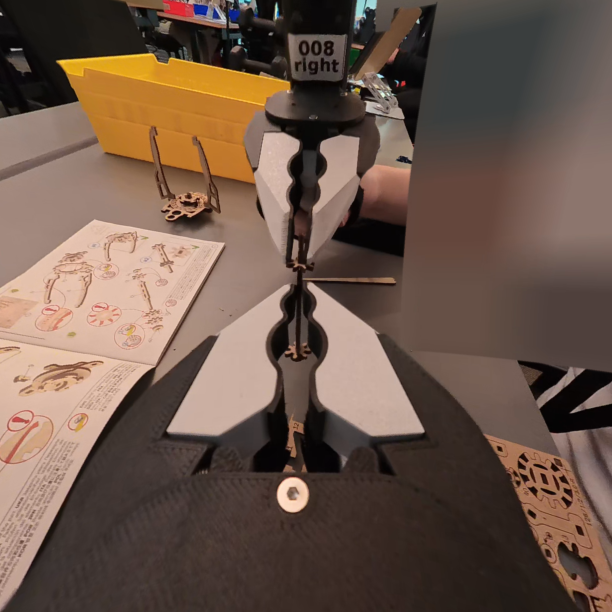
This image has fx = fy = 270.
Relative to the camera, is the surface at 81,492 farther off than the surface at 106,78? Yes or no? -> No
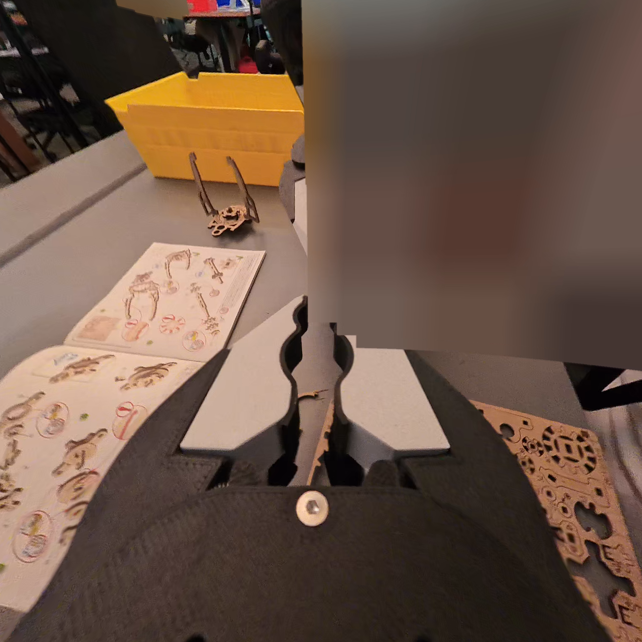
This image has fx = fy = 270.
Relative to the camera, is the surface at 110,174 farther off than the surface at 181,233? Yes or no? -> Yes
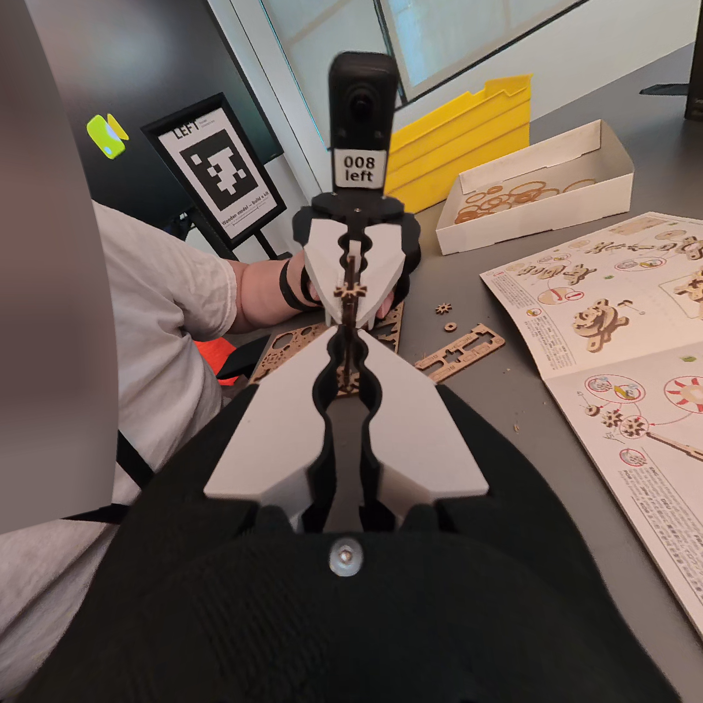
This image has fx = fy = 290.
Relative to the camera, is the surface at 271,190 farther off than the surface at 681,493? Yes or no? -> Yes
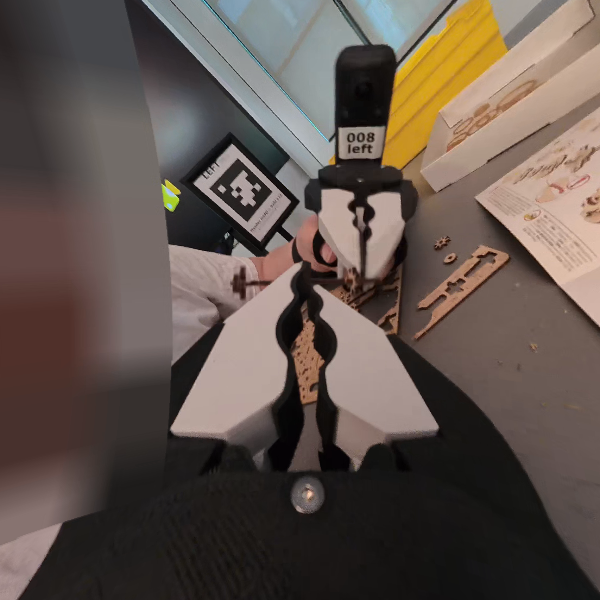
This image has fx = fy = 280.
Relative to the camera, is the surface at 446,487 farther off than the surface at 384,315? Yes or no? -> No
